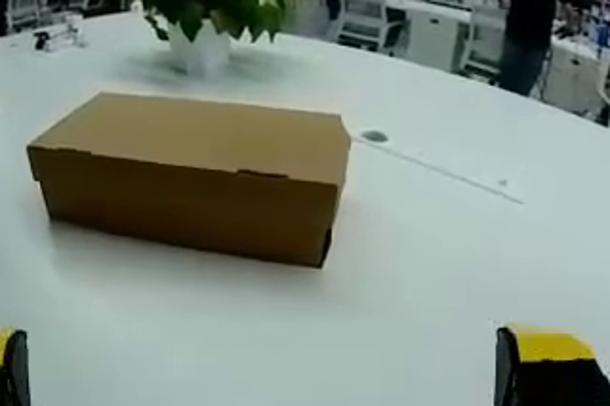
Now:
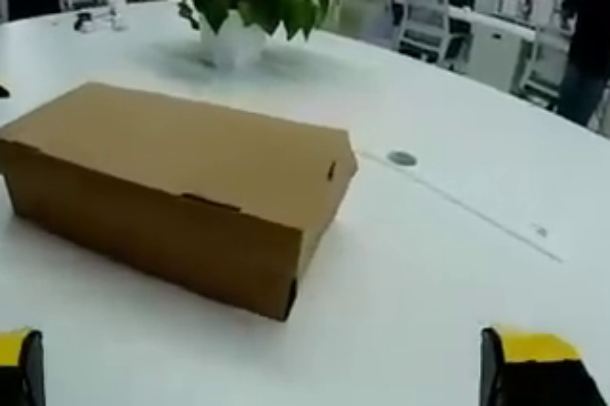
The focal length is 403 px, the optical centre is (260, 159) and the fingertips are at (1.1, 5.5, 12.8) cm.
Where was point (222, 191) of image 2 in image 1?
[264, 165]
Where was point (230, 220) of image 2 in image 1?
[277, 187]
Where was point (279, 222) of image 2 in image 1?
[320, 181]
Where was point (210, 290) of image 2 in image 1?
[250, 252]
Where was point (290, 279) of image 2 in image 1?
[326, 230]
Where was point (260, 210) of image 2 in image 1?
[301, 175]
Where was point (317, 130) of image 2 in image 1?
[316, 116]
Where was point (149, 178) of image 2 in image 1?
[202, 162]
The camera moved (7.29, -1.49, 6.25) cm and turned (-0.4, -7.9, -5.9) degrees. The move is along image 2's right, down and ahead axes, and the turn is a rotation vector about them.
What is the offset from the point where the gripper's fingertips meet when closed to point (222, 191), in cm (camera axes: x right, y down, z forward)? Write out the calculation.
In image 1: (264, 165)
Lens distortion: small
Without the rotation = (264, 165) rotated by (0.4, 7.9, 5.9) degrees = (319, 166)
Parallax in x = 319 - 222 = 97 px
Pixels from centre = 319 - 260 = 59 px
Depth = (focal length * move right - pixels from centre * move ahead) / parallax = (403 * 7.29 - 59 * 6.25) / 97 = (2937.87 - 368.75) / 97 = 2569.12 / 97 = 26.5 cm
Right of the camera = (x - centre x) * depth / focal length = (222 - 260) * 26.5 / 403 = -2.5 cm
Down from the camera = (y - centre y) * depth / focal length = (191 - 159) * 26.5 / 403 = 2.1 cm
Offset = (right, down, depth) - fingertips = (-2.5, 2.1, 26.5) - (1.1, 5.5, 12.8) = (-3.6, -3.4, 13.7) cm
Is that point where the fingertips would close? no
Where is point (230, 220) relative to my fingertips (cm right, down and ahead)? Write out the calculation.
In image 1: (277, 187)
Lens distortion: small
Without the rotation = (277, 187) rotated by (0.4, 7.9, 5.9) degrees = (330, 189)
Parallax in x = 330 - 230 = 100 px
Pixels from centre = 330 - 260 = 70 px
Depth = (focal length * move right - pixels from centre * move ahead) / parallax = (403 * 7.29 - 70 * 6.25) / 100 = (2937.87 - 437.5) / 100 = 2500.37 / 100 = 25.0 cm
Right of the camera = (x - centre x) * depth / focal length = (230 - 260) * 25.0 / 403 = -1.9 cm
Down from the camera = (y - centre y) * depth / focal length = (220 - 159) * 25.0 / 403 = 3.8 cm
Offset = (right, down, depth) - fingertips = (-1.9, 3.8, 25.0) - (1.1, 5.5, 12.8) = (-3.0, -1.7, 12.2) cm
Is that point where the fingertips would close? no
